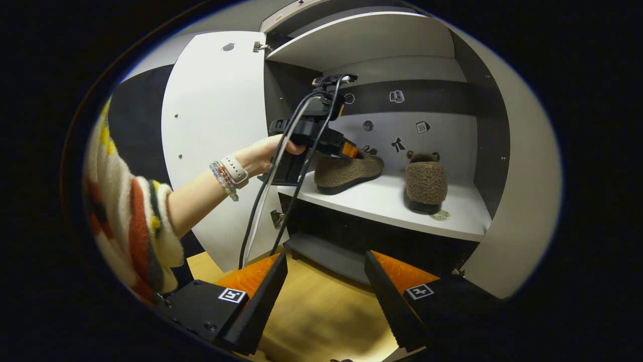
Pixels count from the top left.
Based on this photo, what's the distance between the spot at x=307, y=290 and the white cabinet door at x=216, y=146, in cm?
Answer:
My estimate is 49.9 cm.
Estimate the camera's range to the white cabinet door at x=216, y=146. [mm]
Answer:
That's 276 mm.
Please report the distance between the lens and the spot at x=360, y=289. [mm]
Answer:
Depth: 363 mm.
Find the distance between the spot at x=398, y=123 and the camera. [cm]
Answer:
40.6 cm from the camera.
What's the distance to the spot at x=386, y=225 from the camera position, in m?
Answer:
It's about 0.480 m away.
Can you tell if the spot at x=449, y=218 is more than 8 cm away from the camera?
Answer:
Yes
